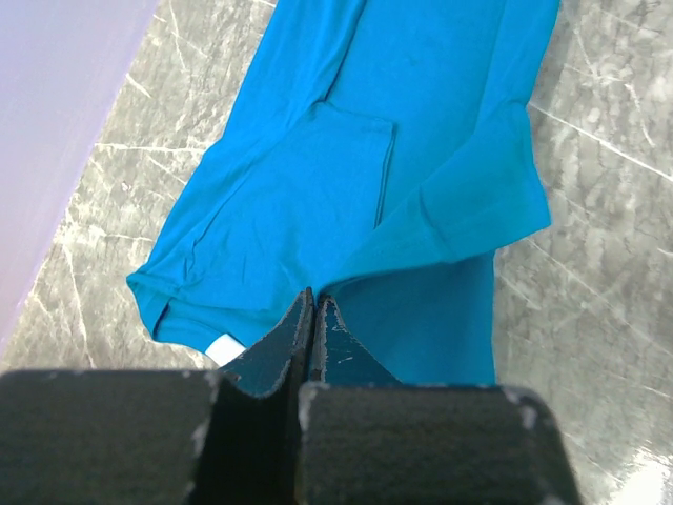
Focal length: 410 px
Pick the nearer of the spot at (376,391) and the spot at (327,182).
Looks like the spot at (376,391).

What's nearer the camera in this picture, the spot at (454,334) or the spot at (245,88)?
The spot at (454,334) is closer to the camera.

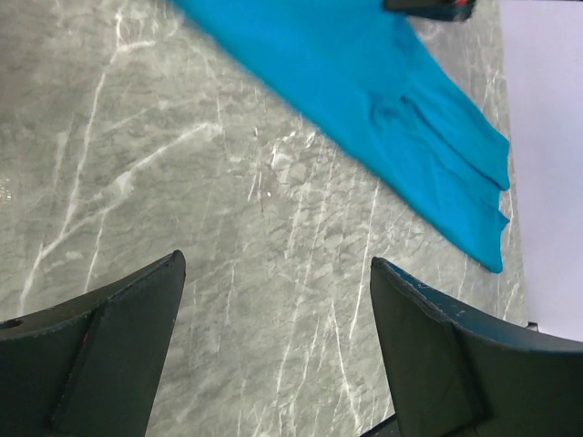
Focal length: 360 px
Pick the nearer of the spot at (103,385) and the spot at (575,178).
Looks like the spot at (103,385).

What's nearer the camera in this picture, the spot at (179,84) or the spot at (526,301)?
The spot at (179,84) is closer to the camera.

